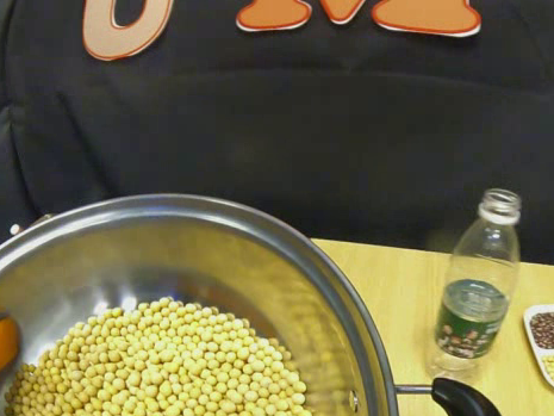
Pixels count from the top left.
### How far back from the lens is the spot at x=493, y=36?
42.9 centimetres

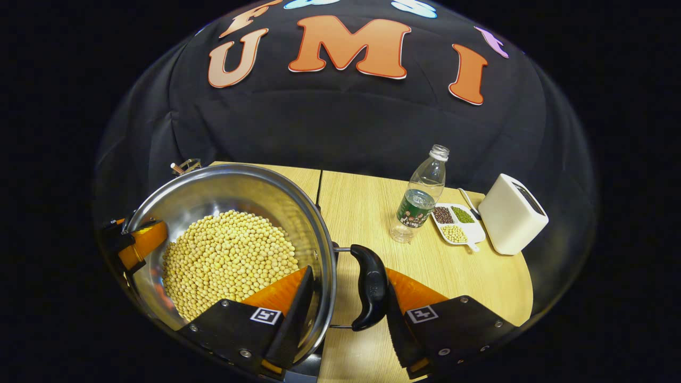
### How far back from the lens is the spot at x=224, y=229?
19.1 centimetres

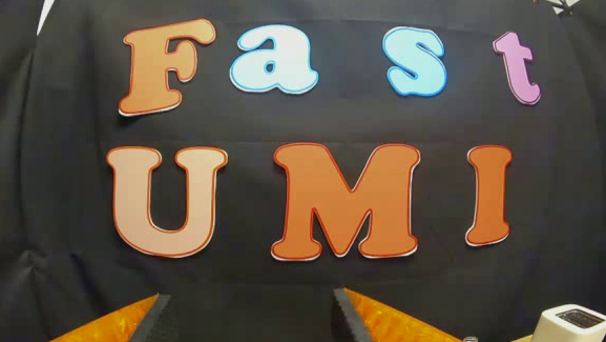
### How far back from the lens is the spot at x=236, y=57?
83.3 centimetres

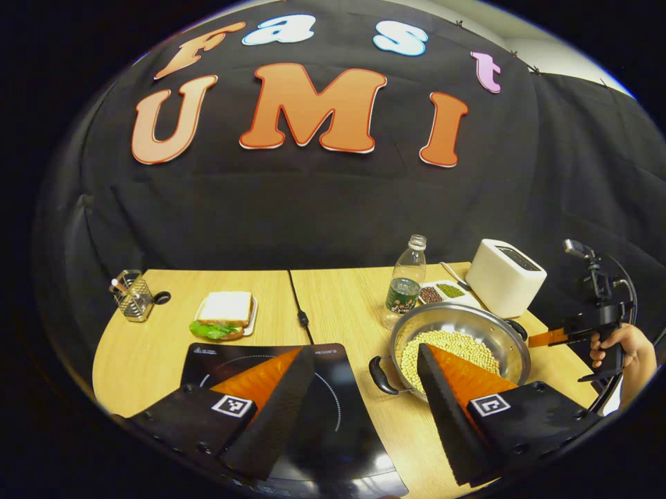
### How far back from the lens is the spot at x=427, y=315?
38.3 centimetres

